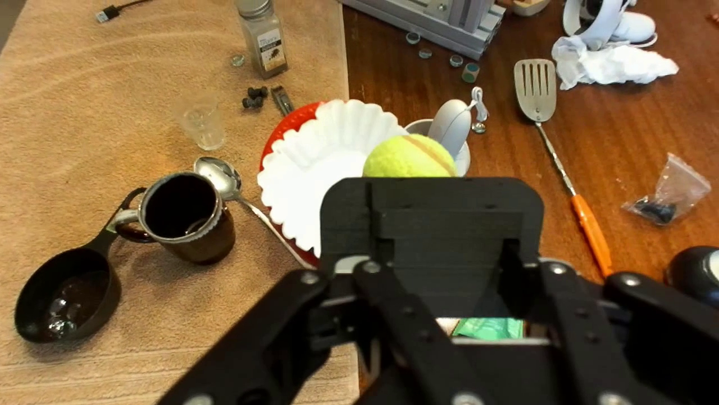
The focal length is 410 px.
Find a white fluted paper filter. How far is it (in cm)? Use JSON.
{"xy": [321, 153], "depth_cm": 42.0}
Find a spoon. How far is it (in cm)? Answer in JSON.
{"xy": [213, 167], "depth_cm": 48.2}
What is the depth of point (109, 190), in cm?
48.6
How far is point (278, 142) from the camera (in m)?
0.390
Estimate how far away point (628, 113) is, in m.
0.566
